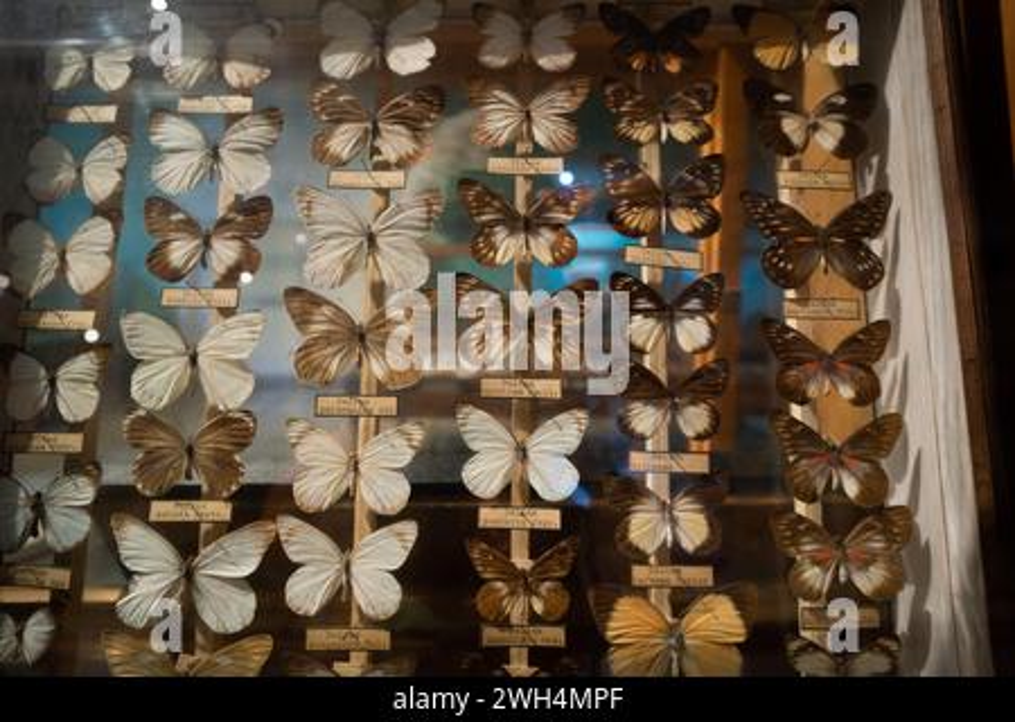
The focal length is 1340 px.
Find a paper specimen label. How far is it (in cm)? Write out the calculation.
Location: (348, 639)
Edges: (307, 639), (389, 641)
Apparent size = √((389 - 307)² + (641 - 639)²) = 82 px
Real size ≈ 3.2 cm
Distance = focal length × real size / apparent size = 1340 × 3.2 / 82 = 52.3 cm
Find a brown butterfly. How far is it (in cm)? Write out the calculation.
Location: (819, 240)
Edges: (758, 229), (878, 235)
Apparent size = √((878 - 758)² + (235 - 229)²) = 120 px
Real size ≈ 5.0 cm
Distance = focal length × real size / apparent size = 1340 × 5.0 / 120 = 55.8 cm
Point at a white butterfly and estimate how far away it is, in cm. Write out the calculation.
Location: (190, 574)
Edges: (125, 565), (251, 574)
Apparent size = √((251 - 125)² + (574 - 565)²) = 126 px
Real size ≈ 5.0 cm
Distance = focal length × real size / apparent size = 1340 × 5.0 / 126 = 53.2 cm
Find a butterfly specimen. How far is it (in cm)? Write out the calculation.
Location: (201, 666)
Edges: (107, 657), (267, 659)
Apparent size = √((267 - 107)² + (659 - 657)²) = 160 px
Real size ≈ 6.2 cm
Distance = focal length × real size / apparent size = 1340 × 6.2 / 160 = 51.9 cm
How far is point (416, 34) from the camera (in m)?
0.584
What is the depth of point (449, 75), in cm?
59.7
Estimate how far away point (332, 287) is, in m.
0.563
